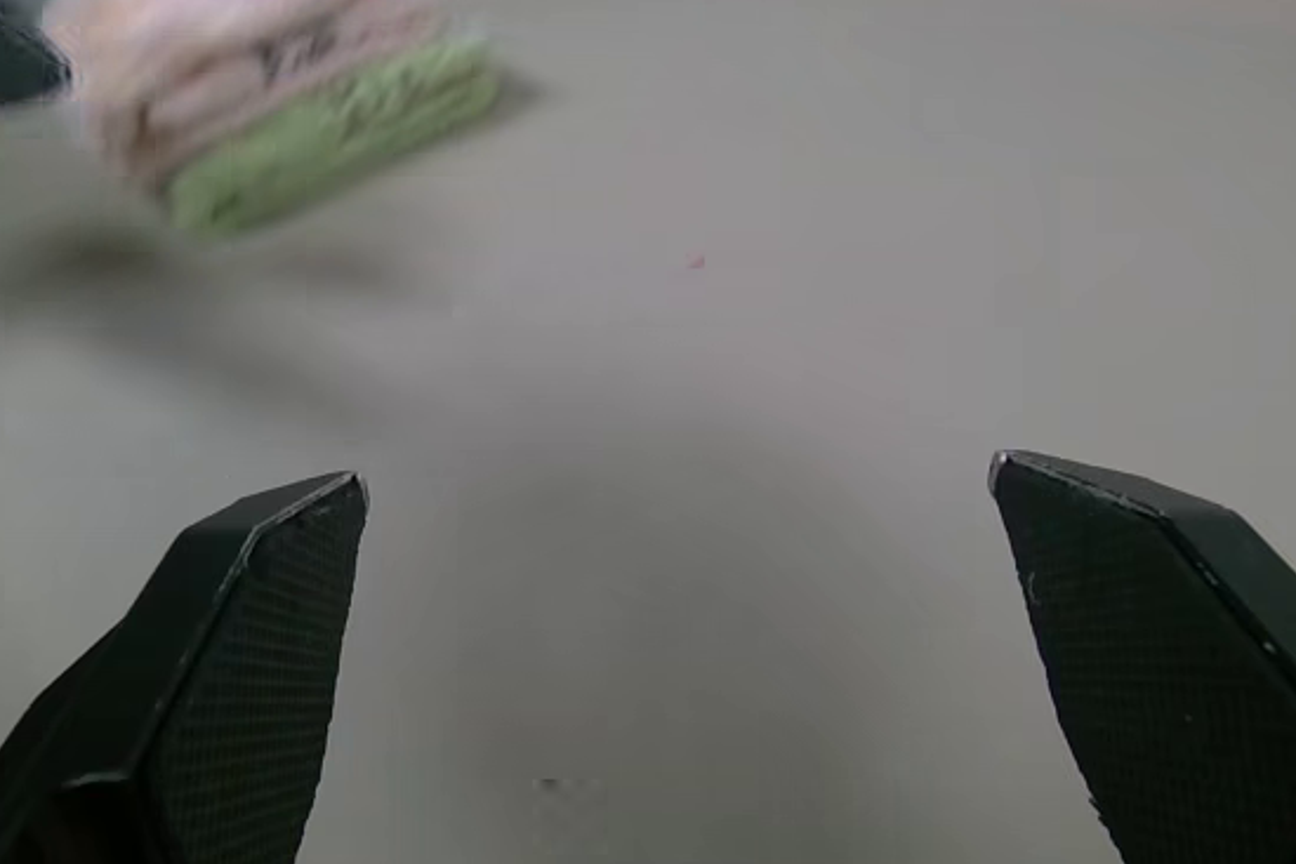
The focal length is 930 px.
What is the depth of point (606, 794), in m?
0.169
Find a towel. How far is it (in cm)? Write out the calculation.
Pixel: (338, 133)
Opposite edges: (170, 216), (486, 58)
Span in pixels = √((486 - 170)² + (216 - 58)²) = 353 px
Real span ≈ 16.6 cm
Distance = focal length × real span / span in pixels = 930 × 16.6 / 353 = 43.7 cm
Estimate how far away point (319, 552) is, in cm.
8.7
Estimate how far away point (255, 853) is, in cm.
7.0
